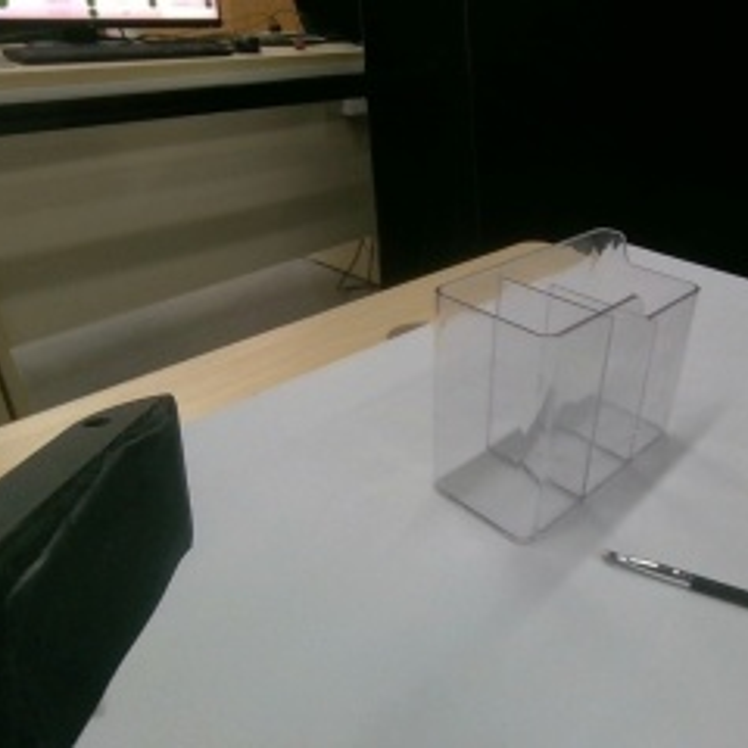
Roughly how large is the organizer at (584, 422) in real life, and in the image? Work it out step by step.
Real size ≈ 12.8 cm
Edges: (565, 241), (565, 512)
Size in the image = 512 − 241 = 271 px
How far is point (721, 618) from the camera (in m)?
0.253
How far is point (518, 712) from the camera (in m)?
0.217
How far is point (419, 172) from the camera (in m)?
1.259
